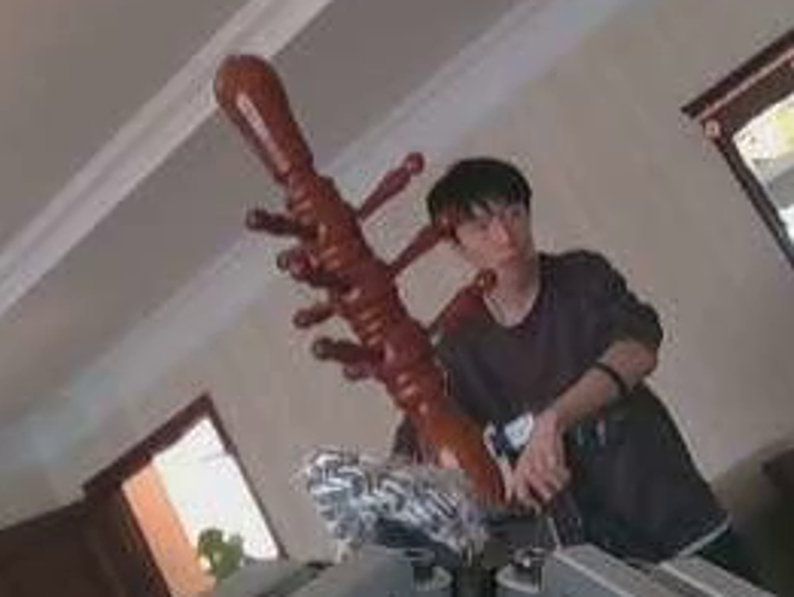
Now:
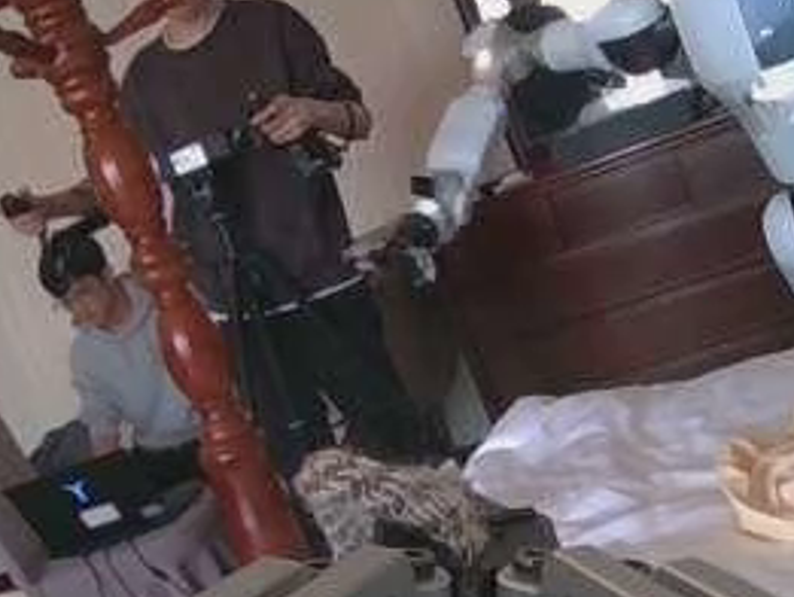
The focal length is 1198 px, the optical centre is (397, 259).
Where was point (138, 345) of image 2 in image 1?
out of view
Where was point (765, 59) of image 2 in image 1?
out of view
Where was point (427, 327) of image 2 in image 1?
out of view
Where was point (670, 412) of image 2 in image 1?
out of view
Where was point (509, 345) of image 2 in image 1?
out of view
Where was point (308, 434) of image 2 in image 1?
out of view
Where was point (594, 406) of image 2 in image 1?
out of view
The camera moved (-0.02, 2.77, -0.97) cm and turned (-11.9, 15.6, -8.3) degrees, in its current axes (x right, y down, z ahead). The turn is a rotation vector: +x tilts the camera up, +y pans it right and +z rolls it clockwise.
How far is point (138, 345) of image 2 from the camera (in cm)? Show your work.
Same point in image 1: out of view, so can't triangulate
Depth ≈ 355.5 cm
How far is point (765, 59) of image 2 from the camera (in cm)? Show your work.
Same point in image 1: out of view, so can't triangulate
Depth ≈ 173.2 cm
